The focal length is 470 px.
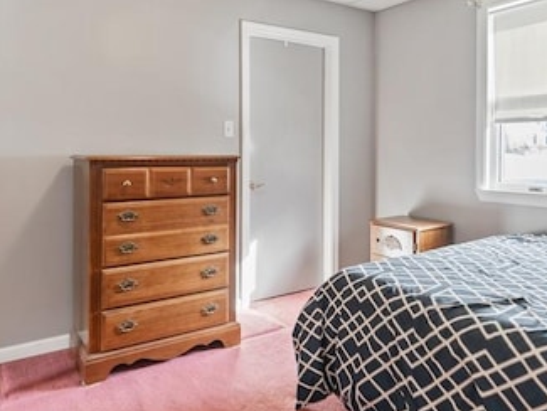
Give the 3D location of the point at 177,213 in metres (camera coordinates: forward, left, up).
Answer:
(2.73, 0.55, -0.03)

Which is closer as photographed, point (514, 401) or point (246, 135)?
point (514, 401)

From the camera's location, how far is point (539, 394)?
1407 millimetres

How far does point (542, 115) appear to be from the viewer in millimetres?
2947

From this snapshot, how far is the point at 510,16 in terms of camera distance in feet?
10.1

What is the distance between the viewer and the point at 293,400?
238cm

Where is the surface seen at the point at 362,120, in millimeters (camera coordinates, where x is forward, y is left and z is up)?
(4171, -821, 789)

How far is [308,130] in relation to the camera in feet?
12.9

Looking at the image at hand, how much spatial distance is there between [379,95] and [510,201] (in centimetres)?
155

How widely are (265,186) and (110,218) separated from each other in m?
1.48

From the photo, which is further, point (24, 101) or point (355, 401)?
point (24, 101)

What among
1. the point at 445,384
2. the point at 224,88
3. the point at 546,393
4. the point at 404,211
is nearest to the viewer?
the point at 546,393

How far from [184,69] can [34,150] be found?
1.08m

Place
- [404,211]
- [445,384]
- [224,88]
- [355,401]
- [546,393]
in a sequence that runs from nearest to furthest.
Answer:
[546,393] < [445,384] < [355,401] < [224,88] < [404,211]

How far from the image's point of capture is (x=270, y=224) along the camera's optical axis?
3839mm

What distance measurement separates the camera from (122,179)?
2.55 m

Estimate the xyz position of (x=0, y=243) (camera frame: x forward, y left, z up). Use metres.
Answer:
(2.78, 1.55, -0.20)

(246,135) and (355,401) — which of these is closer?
(355,401)

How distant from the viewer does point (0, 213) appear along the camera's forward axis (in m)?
2.76

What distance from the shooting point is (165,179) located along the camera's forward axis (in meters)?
2.67

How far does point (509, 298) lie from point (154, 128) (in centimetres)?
236

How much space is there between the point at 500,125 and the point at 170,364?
2.69 meters

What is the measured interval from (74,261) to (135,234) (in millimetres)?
589
